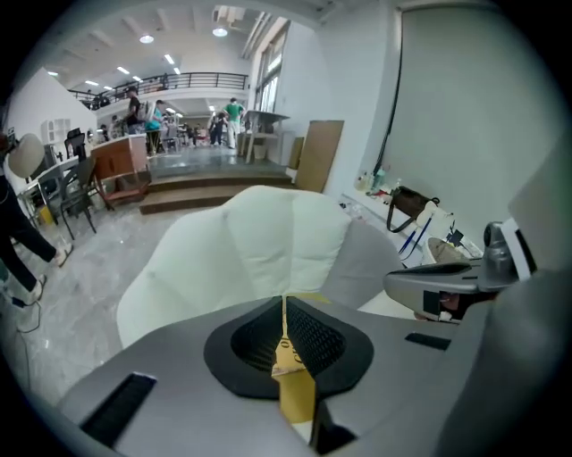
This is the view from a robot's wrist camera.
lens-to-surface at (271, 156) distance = 239 cm
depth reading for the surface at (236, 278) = 37 cm
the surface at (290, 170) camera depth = 205 cm
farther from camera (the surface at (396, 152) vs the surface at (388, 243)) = The surface at (396, 152)
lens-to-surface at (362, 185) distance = 109 cm
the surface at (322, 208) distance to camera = 48 cm
